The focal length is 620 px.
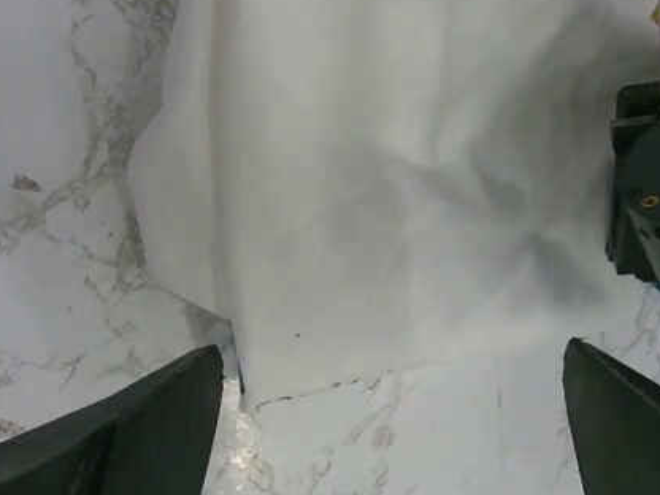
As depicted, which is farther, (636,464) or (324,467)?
(324,467)

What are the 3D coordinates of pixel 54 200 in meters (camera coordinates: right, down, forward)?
(-0.100, -0.017, 0.241)

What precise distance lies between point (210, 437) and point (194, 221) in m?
0.12

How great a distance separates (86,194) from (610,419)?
20.4 centimetres

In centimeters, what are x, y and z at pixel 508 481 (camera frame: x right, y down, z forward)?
(10.7, 14.0, 35.6)

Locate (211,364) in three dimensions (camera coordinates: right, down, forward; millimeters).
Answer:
(-27, 27, 144)

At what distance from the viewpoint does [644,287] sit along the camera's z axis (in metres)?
0.40

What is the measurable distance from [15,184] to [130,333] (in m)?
0.07

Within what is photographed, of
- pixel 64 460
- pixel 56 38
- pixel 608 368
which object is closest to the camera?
pixel 64 460

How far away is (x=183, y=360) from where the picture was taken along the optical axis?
13.6cm

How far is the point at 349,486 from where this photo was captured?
307 mm

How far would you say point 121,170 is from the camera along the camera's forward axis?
0.822 ft

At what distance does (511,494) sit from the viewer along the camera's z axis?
1.176ft

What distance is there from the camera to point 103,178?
248mm

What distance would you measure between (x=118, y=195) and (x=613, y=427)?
20.2 cm

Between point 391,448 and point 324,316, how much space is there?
10.2 cm

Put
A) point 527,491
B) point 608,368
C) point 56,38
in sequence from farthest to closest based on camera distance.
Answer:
point 527,491 → point 56,38 → point 608,368

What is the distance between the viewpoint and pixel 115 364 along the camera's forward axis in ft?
0.83

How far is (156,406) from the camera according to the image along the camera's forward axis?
0.363 ft

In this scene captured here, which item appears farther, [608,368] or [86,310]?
[86,310]

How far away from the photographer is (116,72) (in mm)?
248
